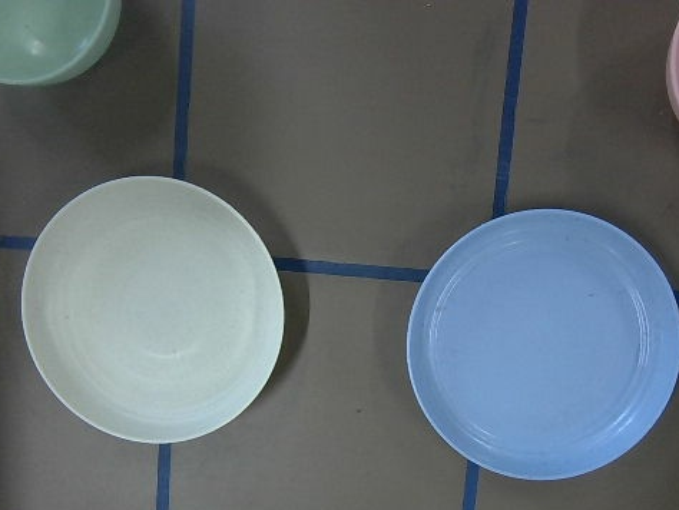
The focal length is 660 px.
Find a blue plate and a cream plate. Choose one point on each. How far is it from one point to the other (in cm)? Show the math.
Blue plate: at (543, 340), depth: about 50.9 cm
Cream plate: at (153, 307), depth: about 51.3 cm
Offset in the image plane: about 30.2 cm
Depth offset = 51.3 - 50.9 = 0.4 cm
Total distance = sqrt(offset in the image plane^2 + depth offset^2) = sqrt(30.2^2 + 0.4^2) = 30.2 cm
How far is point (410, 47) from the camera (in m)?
0.487
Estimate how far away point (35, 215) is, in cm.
51.5
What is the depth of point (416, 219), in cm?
50.4
